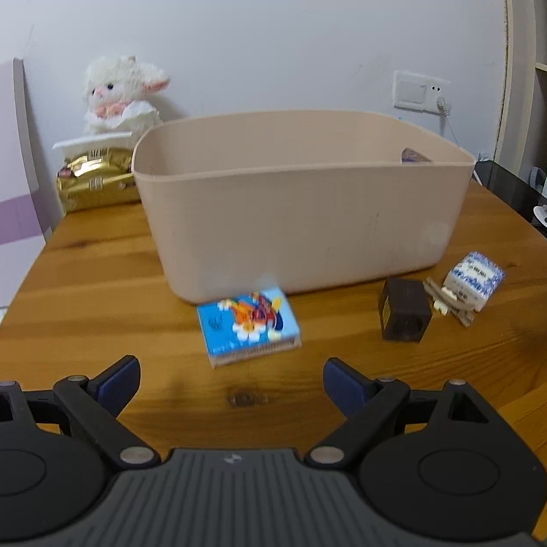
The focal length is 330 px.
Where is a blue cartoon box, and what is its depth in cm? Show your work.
Location: (248, 324)
Edge pixels: (203, 337), (294, 315)
Apparent size = √((294 − 203)² + (337 − 315)²) = 94 px
Real size ≈ 6.5 cm
Distance = focal length × real size ÷ apparent size = 330 × 6.5 ÷ 94 = 22.8 cm
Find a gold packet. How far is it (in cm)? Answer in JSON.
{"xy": [95, 182], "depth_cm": 42.1}
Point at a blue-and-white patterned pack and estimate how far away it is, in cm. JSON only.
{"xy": [472, 280], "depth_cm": 23.5}
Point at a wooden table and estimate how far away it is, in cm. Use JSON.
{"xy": [101, 295], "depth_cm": 29.3}
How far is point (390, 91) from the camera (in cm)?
56.6
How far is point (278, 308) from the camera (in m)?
0.232
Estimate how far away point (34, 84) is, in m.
0.479
